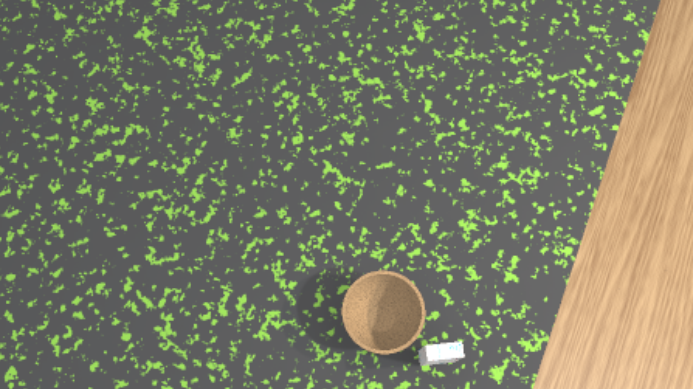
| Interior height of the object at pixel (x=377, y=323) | 4.0 cm |
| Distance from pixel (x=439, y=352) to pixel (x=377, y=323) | 8.5 cm |
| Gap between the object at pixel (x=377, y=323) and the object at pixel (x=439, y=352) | 1.0 cm |
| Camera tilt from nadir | 18° |
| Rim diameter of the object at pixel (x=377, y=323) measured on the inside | 7.5 cm |
